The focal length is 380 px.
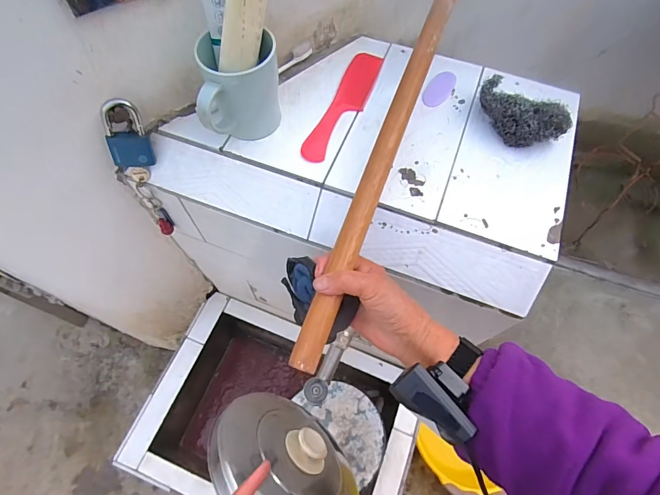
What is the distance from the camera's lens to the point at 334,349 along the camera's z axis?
0.501 meters

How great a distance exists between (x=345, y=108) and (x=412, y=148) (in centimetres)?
10.8

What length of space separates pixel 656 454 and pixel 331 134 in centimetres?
43.2

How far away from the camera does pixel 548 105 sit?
0.457 m

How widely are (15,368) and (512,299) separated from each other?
58.98 inches

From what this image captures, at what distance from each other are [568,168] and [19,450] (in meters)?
1.580

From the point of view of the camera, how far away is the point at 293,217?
1.575ft

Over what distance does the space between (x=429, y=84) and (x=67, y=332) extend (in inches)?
53.53

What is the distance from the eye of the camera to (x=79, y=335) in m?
1.268

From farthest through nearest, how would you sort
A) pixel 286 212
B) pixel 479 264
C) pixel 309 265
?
1. pixel 286 212
2. pixel 479 264
3. pixel 309 265

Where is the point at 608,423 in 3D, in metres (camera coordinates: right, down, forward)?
(0.205, 0.130, 0.278)

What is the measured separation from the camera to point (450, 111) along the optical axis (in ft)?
1.666

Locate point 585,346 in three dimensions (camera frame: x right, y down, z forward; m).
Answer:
(0.813, 0.315, 1.201)

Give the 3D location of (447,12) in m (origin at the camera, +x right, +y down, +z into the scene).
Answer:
(0.147, -0.295, 0.475)

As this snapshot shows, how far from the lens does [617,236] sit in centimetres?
134.0

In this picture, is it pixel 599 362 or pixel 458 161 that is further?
pixel 599 362

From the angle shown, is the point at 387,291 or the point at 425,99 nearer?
the point at 387,291

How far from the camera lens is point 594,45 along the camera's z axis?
123.3 centimetres

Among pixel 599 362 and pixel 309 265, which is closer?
pixel 309 265

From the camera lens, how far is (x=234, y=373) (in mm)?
1064

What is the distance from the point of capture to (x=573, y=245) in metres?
1.391

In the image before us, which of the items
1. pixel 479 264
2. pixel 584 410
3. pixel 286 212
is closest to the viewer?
pixel 584 410

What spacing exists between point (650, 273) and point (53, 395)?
2071 millimetres
